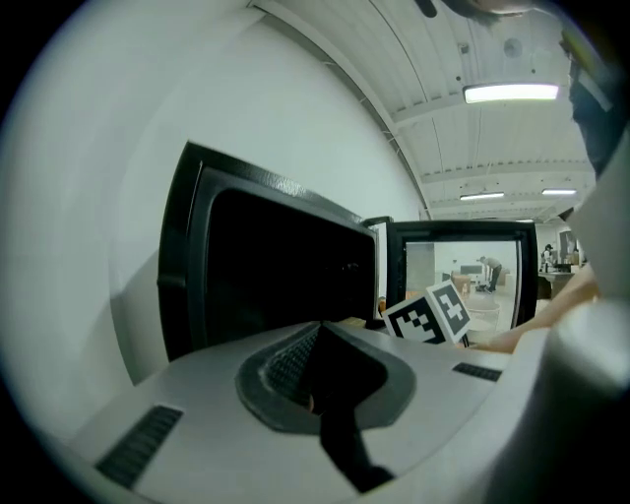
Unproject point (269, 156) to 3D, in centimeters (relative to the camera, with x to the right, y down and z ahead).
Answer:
(-18.9, -36.7, 51.3)

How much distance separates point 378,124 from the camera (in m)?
1.561

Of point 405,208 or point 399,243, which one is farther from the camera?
point 405,208

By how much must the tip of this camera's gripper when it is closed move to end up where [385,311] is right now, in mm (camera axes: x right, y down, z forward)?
(75, 23, 55)

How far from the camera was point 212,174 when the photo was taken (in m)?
0.104

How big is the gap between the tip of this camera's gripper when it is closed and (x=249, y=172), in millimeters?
150

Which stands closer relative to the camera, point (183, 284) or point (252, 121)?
point (183, 284)

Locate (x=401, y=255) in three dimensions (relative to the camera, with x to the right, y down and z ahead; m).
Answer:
(0.183, 0.014, 0.301)

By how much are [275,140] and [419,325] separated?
72.7 cm

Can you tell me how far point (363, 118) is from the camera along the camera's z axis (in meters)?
1.216

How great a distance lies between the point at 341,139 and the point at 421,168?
110.00 inches

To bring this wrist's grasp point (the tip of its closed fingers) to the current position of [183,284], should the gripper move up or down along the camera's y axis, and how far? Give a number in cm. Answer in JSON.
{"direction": "up", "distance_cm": 2.7}

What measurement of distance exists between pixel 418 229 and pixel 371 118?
6.469 ft

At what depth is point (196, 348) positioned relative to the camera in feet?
0.283

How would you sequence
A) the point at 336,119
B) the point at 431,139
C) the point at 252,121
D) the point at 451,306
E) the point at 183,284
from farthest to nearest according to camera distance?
the point at 431,139
the point at 336,119
the point at 252,121
the point at 451,306
the point at 183,284

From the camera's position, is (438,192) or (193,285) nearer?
(193,285)

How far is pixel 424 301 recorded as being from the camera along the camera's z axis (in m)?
0.134

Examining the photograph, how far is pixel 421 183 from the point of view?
109.83 inches

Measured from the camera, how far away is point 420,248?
0.974 ft

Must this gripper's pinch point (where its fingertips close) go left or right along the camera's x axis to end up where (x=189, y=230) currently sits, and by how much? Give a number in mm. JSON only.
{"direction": "left", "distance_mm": 105}

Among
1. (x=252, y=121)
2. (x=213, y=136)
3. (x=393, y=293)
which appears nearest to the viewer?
(x=393, y=293)

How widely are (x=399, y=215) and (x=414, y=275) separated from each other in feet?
5.639

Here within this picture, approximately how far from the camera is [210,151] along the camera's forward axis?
3.93 inches

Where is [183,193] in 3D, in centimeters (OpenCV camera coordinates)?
(-10.4, -4.3, 8.8)

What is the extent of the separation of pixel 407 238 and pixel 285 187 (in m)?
0.275

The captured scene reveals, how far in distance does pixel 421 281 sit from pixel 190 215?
401 millimetres

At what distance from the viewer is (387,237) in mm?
308
